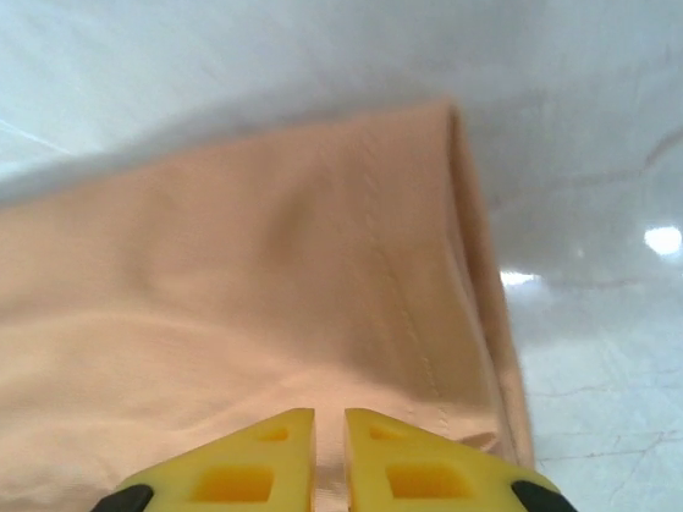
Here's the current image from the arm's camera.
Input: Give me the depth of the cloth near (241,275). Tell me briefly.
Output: Roughly 100 millimeters from the viewpoint.
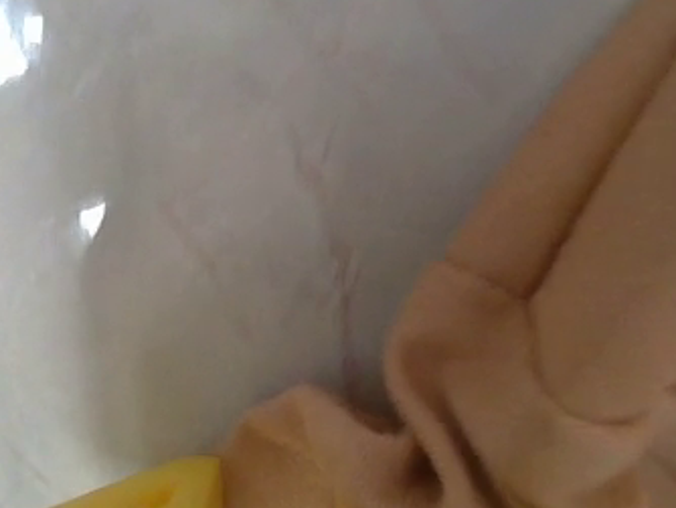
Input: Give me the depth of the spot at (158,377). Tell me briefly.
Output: Roughly 89 millimeters from the viewpoint.
